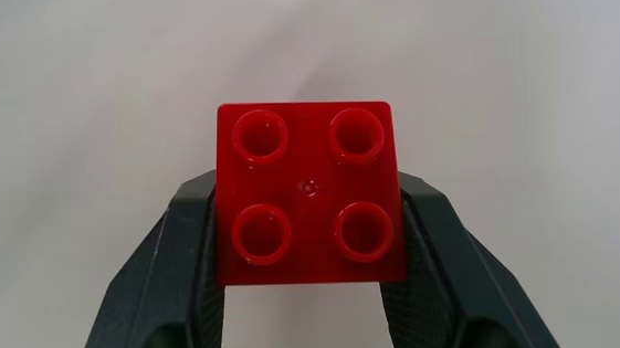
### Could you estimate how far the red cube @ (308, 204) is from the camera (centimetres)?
8 cm.

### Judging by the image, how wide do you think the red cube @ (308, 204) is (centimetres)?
3 cm.

